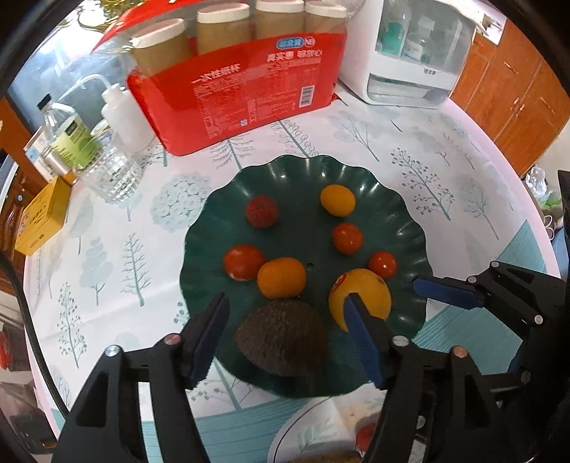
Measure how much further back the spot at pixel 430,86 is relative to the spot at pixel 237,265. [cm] 7.8 cm
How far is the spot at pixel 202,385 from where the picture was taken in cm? 16.9 cm
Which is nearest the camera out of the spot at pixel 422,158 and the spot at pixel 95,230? the spot at pixel 95,230
